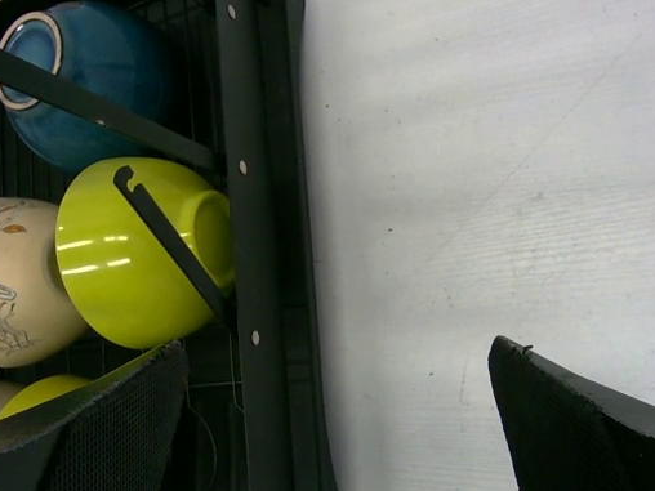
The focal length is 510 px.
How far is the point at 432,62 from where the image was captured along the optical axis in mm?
342

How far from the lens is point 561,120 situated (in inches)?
11.99

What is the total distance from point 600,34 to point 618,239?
0.401 feet

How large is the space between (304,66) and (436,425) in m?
0.270

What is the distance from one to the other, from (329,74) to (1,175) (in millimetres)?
297

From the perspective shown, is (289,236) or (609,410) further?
(289,236)

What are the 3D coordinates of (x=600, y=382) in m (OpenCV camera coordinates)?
(0.157, 0.079, 0.281)

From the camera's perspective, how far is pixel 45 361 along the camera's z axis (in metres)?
0.414

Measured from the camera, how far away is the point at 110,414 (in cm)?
10.0

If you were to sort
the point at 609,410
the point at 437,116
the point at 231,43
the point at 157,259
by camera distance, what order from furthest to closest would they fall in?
1. the point at 437,116
2. the point at 231,43
3. the point at 157,259
4. the point at 609,410

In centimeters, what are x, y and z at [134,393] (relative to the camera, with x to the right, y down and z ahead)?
(-4.3, 3.3, 11.2)

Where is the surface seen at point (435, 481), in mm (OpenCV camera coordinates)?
(69, 152, 314)

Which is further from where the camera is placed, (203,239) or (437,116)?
(437,116)

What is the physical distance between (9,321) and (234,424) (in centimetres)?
15.1

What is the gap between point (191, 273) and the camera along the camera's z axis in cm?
23.5

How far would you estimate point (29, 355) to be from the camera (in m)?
0.310

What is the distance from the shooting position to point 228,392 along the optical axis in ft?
1.134

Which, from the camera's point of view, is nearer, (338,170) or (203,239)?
(203,239)

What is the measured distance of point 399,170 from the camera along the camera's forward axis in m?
0.344

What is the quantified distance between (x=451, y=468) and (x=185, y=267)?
0.210 meters

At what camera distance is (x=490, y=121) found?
0.322m

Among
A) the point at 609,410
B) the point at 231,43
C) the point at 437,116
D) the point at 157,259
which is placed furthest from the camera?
the point at 437,116

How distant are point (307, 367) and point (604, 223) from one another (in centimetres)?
19.3
